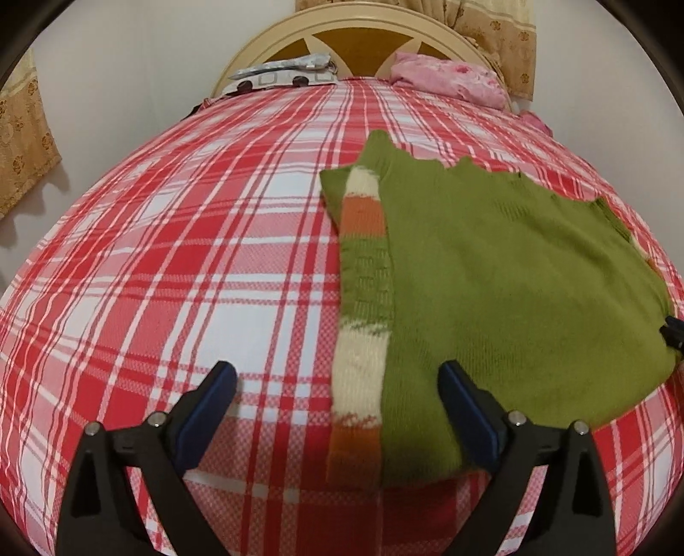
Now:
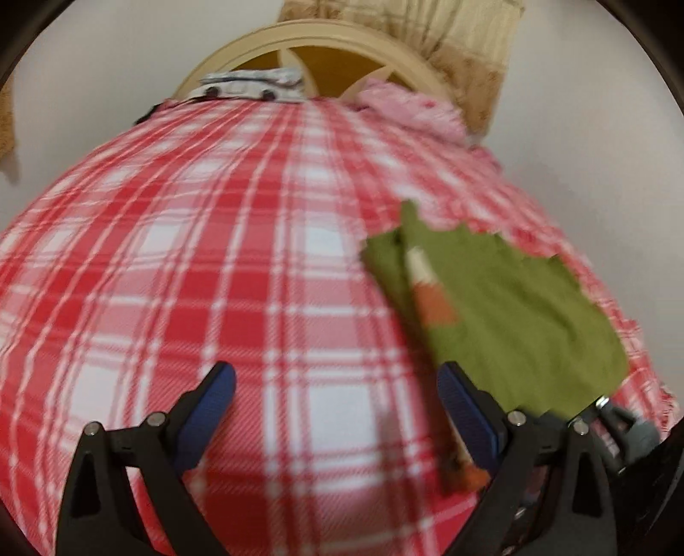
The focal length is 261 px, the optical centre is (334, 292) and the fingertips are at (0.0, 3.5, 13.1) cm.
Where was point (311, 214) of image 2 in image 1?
[286, 165]
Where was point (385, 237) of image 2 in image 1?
[341, 171]
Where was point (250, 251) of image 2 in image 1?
[219, 201]
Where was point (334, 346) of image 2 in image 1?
[258, 269]
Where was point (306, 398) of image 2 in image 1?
[211, 314]
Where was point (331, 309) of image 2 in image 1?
[270, 238]
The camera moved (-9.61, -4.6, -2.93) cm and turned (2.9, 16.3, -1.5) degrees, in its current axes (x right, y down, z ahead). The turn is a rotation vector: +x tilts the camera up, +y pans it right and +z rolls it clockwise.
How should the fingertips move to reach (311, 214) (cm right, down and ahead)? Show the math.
Match in image 1: (286, 165)
Lens distortion: large, but it has little effect on this depth
Corrected for the turn = (286, 165) rotated by (-2.9, -16.3, 1.5) degrees = (209, 167)
Parallax in x = 209 - 311 = -102 px
Pixels from centre = 209 - 334 = -125 px
Depth = (focal length × move right - pixels from centre × move ahead) / parallax = (261 × (-9.61) - (-125) × (-2.93)) / (-102) = (-2508.21 - 366.25) / (-102) = -2874.46 / (-102) = 28.2 cm
Right of the camera ≈ -2.6 cm
Down from the camera ≈ -8.7 cm
Offset = (right, down, depth) - fingertips = (-2.6, -8.7, 28.2) - (0.0, 3.5, 13.1) = (-2.6, -12.2, 15.1) cm
Is that point where the fingertips would close? no
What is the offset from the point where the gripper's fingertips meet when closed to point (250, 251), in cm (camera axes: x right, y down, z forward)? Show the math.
Match in image 1: (219, 201)
Lens distortion: too large to triangulate
Estimated depth ≈ 22.0 cm
Right of the camera ≈ -7.4 cm
Down from the camera ≈ -3.6 cm
Offset = (right, down, depth) - fingertips = (-7.4, -3.6, 22.0) - (0.0, 3.5, 13.1) = (-7.4, -7.1, 8.9) cm
Is that point where the fingertips would close? no
